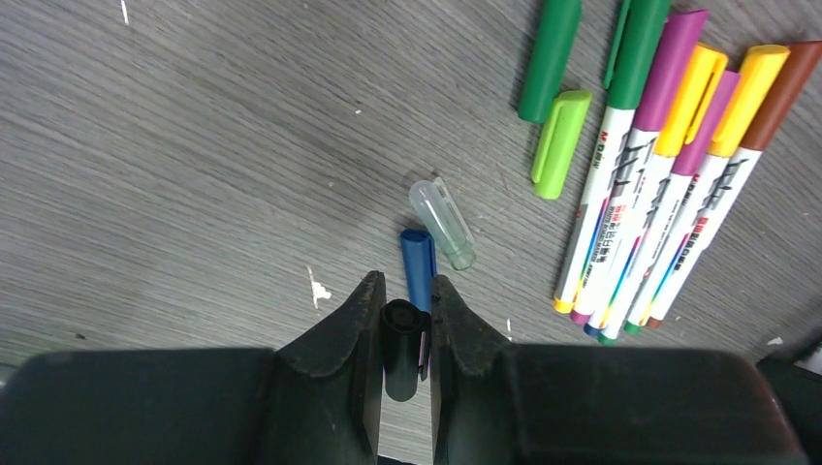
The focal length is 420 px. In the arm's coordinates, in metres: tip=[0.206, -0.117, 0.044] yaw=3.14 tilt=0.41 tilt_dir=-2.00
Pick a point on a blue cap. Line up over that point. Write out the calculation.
Blue cap: at (415, 239)
Where the gripper would land: (390, 238)
Offset right in the picture ~ 0.010 m
Offset up in the picture ~ 0.003 m
Picture right, in the arm's axes = (cos(yaw), sin(yaw)) = (cos(3.14), sin(3.14)) = (-1.000, 0.002)
Picture up, in the arm's axes = (-sin(yaw), cos(yaw)) = (-0.002, -1.000)
Move = offset right * picture right + offset up * picture up = 0.010 * (-1.000, 0.002) + 0.003 * (-0.002, -1.000) = (-0.010, -0.003) m
Target = tip + move = (0.206, -0.117) + (-0.010, -0.003) = (0.196, -0.120) m
Length of the move = sqrt((-0.010)**2 + (-0.003)**2) = 0.010 m
Lined up before moving (within 0.02 m)? 0.010 < 0.02, so yes
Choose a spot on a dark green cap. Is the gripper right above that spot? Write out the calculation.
Dark green cap: at (635, 36)
Where the gripper would land: (390, 238)
Offset right in the picture ~ 0.084 m
Offset up in the picture ~ 0.078 m
Picture right, in the arm's axes = (cos(yaw), sin(yaw)) = (cos(3.14), sin(3.14)) = (-1.000, 0.002)
Picture up, in the arm's axes = (-sin(yaw), cos(yaw)) = (-0.002, -1.000)
Move = offset right * picture right + offset up * picture up = 0.084 * (-1.000, 0.002) + 0.078 * (-0.002, -1.000) = (-0.084, -0.078) m
Target = tip + move = (0.206, -0.117) + (-0.084, -0.078) = (0.122, -0.195) m
Length of the move = sqrt((-0.084)**2 + (-0.078)**2) = 0.115 m
Lined up (within 0.02 m)? 0.115 >= 0.02, so no
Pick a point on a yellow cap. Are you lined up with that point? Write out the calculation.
Yellow cap: at (766, 57)
Where the gripper would land: (390, 238)
Offset right in the picture ~ 0.137 m
Offset up in the picture ~ 0.071 m
Picture right, in the arm's axes = (cos(yaw), sin(yaw)) = (cos(3.14), sin(3.14)) = (-1.000, 0.002)
Picture up, in the arm's axes = (-sin(yaw), cos(yaw)) = (-0.002, -1.000)
Move = offset right * picture right + offset up * picture up = 0.137 * (-1.000, 0.002) + 0.071 * (-0.002, -1.000) = (-0.137, -0.071) m
Target = tip + move = (0.206, -0.117) + (-0.137, -0.071) = (0.069, -0.188) m
Length of the move = sqrt((-0.137)**2 + (-0.071)**2) = 0.154 m
Lined up (within 0.02 m)? 0.154 >= 0.02, so no
